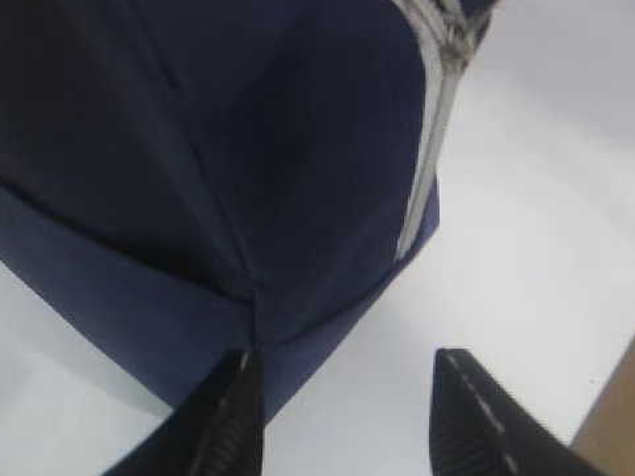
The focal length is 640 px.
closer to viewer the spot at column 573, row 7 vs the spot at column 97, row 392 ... the spot at column 97, row 392
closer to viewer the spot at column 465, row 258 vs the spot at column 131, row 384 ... the spot at column 131, row 384
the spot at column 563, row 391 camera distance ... 0.31 m
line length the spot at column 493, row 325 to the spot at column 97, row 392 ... 0.19 m
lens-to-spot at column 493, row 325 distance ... 0.32 m
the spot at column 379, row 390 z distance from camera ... 0.30 m
